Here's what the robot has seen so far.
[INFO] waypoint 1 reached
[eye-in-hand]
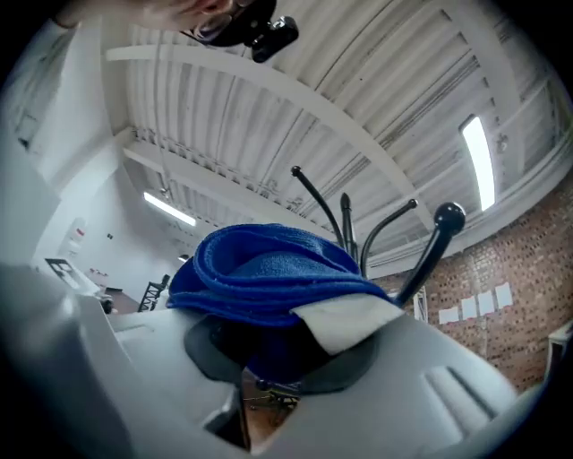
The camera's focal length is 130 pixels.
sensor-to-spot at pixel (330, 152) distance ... 1.26 metres
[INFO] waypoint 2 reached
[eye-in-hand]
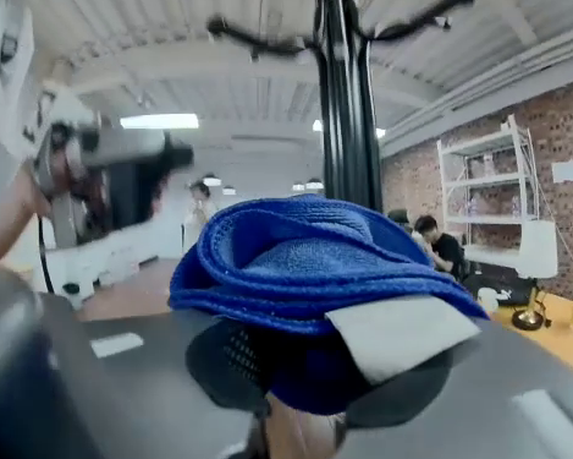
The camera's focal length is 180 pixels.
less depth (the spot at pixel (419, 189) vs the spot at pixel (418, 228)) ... The spot at pixel (418, 228)
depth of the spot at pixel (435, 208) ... 2.26 metres
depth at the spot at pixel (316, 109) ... 2.66 metres
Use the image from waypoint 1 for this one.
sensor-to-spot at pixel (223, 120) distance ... 1.16 metres
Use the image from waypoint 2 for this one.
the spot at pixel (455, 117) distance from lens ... 1.59 metres
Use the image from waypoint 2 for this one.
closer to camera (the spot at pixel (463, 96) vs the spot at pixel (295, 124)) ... The spot at pixel (463, 96)
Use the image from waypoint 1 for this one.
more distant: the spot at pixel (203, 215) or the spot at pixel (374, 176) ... The spot at pixel (203, 215)
